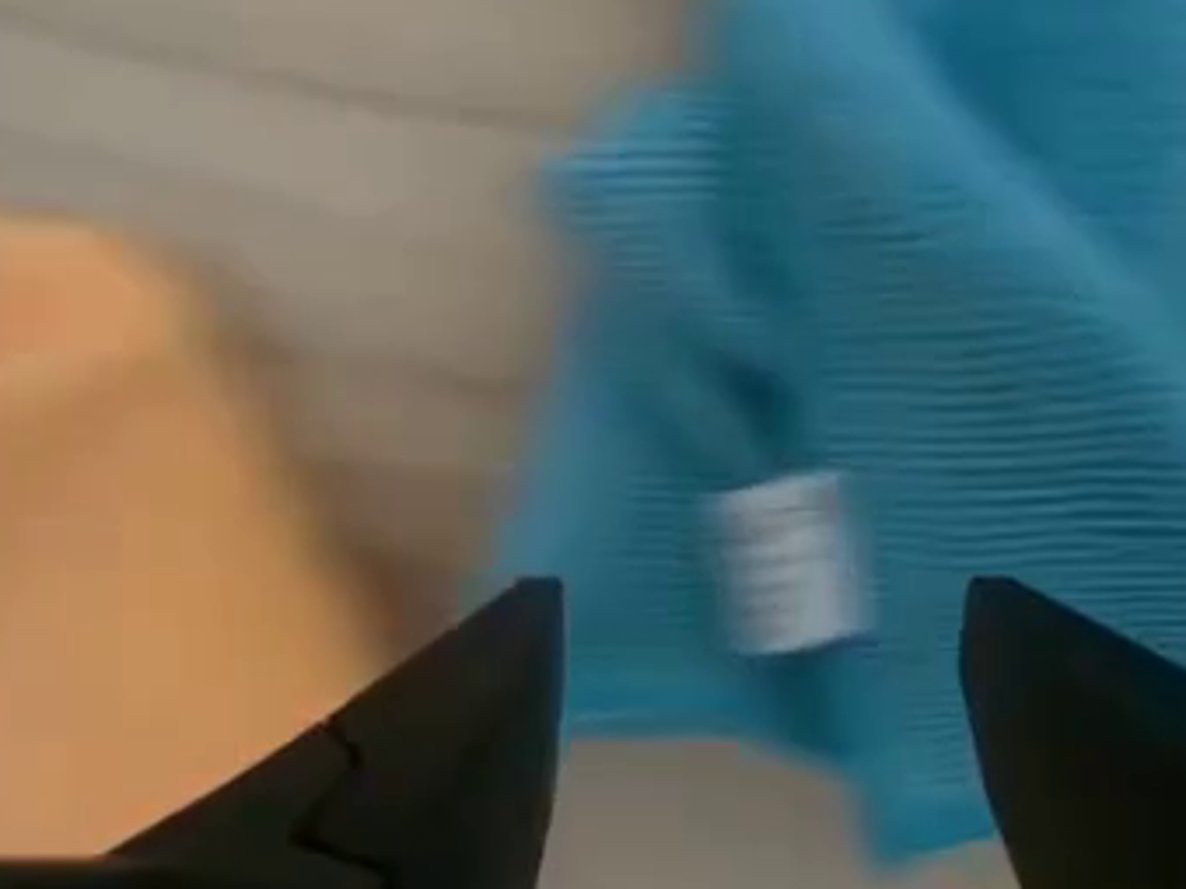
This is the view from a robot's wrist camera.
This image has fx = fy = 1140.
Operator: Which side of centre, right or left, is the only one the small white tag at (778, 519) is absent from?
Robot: Left
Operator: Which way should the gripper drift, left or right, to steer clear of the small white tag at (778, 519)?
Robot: Left
